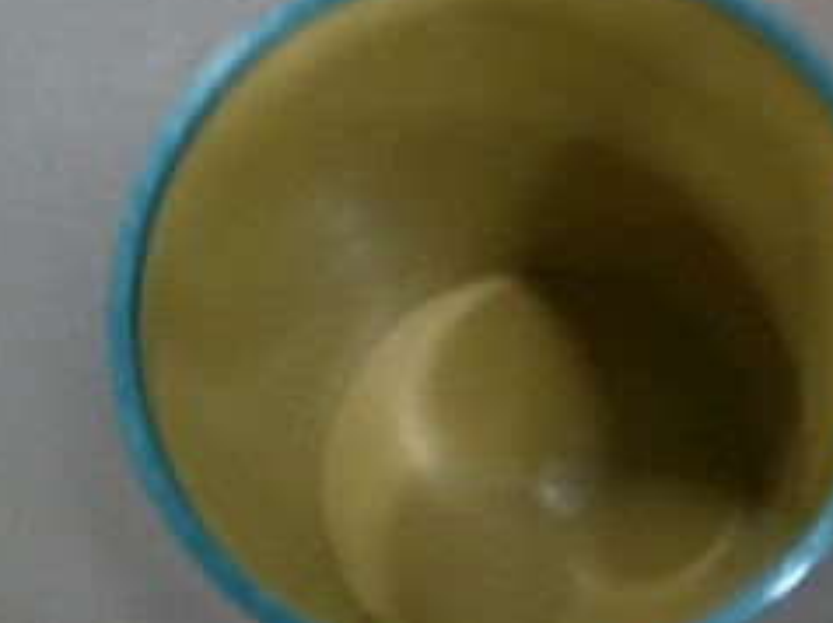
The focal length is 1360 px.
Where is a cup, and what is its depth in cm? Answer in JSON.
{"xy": [519, 302], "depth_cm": 22.3}
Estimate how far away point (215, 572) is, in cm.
12.3
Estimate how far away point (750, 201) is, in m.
0.17
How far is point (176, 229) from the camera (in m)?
0.14
